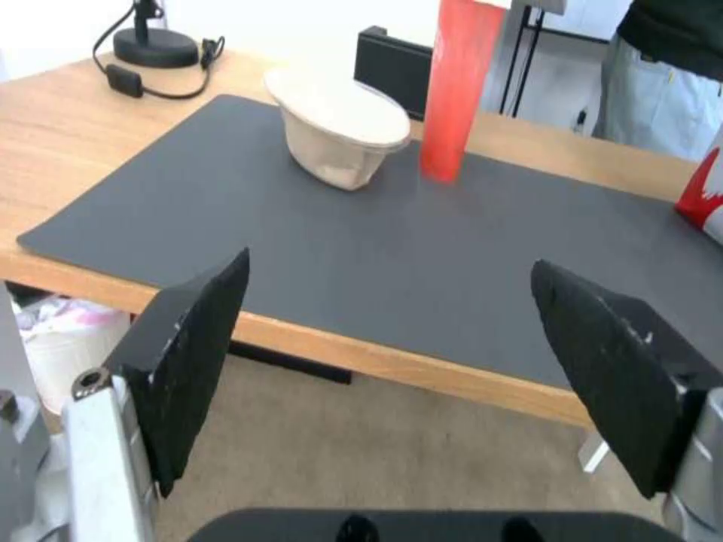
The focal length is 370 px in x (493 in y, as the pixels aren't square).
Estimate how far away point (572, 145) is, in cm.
73.0
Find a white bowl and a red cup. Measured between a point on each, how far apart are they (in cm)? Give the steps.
White bowl: pixel (330, 147), depth ≈ 38.8 cm
Red cup: pixel (468, 27), depth ≈ 41.9 cm
Difference in the image plane ≈ 19.2 cm
Depth difference = 41.9 - 38.8 = 3.1 cm
Total distance = √(difference in the image plane² + depth difference²) = √(19.2² + 3.1²) = 19.4 cm
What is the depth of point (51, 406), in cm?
92.9
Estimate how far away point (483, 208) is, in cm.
46.3
